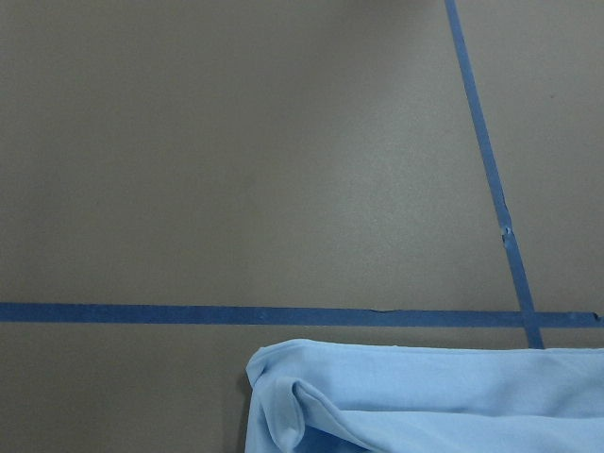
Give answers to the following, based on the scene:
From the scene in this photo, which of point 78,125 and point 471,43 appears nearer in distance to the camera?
point 78,125

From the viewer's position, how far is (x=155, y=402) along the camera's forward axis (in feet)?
0.73

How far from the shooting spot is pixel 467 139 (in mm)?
328

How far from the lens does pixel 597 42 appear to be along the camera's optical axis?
15.85 inches

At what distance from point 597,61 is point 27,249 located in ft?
1.55

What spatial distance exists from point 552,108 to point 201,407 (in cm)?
34.5

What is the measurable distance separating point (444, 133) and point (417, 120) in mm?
23

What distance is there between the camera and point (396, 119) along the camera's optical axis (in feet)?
1.07

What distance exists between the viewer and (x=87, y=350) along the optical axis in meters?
0.23

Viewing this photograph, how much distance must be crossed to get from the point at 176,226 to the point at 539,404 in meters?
0.23

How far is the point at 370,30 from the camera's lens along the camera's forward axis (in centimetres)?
36.0

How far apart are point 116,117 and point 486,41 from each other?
1.012 ft

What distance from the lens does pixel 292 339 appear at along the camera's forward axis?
9.63 inches

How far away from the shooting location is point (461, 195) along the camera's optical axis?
305 millimetres

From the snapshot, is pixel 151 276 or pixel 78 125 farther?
pixel 78 125

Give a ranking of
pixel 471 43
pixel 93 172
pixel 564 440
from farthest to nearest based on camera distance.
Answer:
pixel 471 43 > pixel 93 172 > pixel 564 440

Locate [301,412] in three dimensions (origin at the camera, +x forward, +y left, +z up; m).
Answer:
(0.214, 0.000, -0.090)

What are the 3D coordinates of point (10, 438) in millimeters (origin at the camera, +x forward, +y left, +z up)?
(205, 137, -99)

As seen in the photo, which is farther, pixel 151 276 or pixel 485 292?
pixel 485 292

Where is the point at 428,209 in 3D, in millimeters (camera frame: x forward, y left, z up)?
(296, -85, 13)

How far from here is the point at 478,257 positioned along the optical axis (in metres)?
0.29

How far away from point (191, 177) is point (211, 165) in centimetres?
1.6

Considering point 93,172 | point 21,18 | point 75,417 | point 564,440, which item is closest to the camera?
point 75,417
